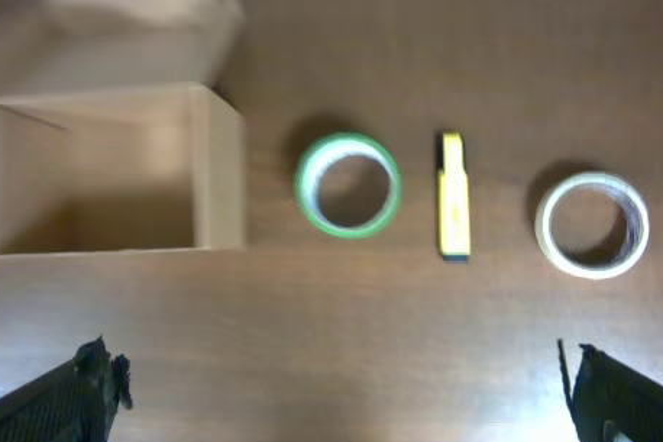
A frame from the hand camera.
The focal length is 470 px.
Prompt: To bring the green-edged tape roll @ 342,145 into the middle of the view after focusing on the white tape roll @ 600,181, should I tell the operator to pan left or right?
Response: left

Prompt: If this photo were printed as a transparency, would the white tape roll @ 600,181 appear on the left or right when viewed face-down?
Response: left

